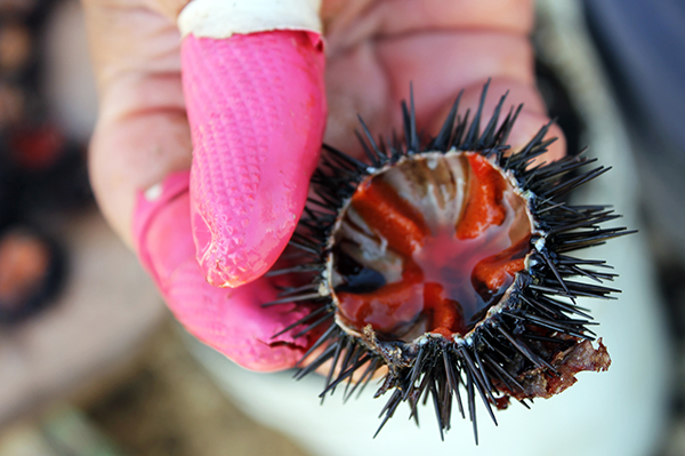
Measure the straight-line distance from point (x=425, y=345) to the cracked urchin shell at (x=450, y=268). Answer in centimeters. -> 2.7 cm or so.
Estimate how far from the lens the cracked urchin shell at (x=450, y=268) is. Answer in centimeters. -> 15.6 cm from the camera.
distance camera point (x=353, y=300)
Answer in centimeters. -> That's 15.0 cm.
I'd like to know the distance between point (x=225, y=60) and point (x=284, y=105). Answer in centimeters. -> Just about 1.4 cm.
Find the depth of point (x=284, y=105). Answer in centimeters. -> 13.7 cm from the camera.
